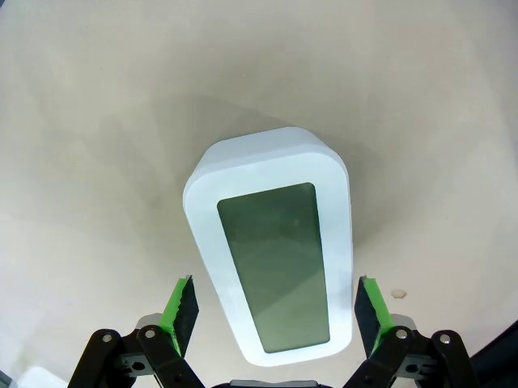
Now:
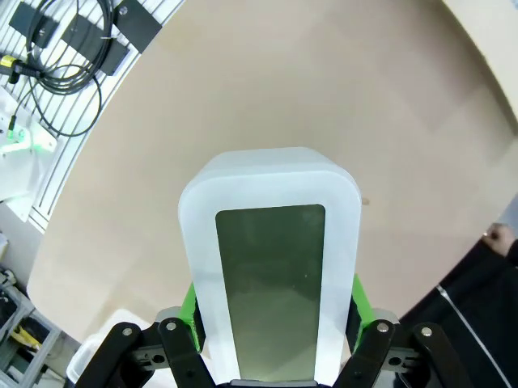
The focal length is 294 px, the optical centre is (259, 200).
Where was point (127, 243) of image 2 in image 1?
[20, 304]
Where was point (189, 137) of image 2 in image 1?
[72, 161]
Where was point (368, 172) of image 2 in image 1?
[419, 251]
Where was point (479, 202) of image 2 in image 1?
out of view
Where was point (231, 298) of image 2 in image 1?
moved
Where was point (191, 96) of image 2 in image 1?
[72, 76]
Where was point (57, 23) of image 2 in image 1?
out of view
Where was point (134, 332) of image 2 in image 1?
on the gripper
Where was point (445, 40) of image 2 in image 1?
out of view
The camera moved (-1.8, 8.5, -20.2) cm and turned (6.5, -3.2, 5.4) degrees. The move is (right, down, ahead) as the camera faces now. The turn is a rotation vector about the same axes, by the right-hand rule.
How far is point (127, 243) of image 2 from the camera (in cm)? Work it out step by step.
Same point in image 1: (20, 304)
Lens distortion: too large to triangulate
Depth by eye: about 41.3 cm
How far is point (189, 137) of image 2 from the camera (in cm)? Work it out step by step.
Same point in image 1: (72, 161)
Lens distortion: too large to triangulate
Depth by eye: about 36.2 cm
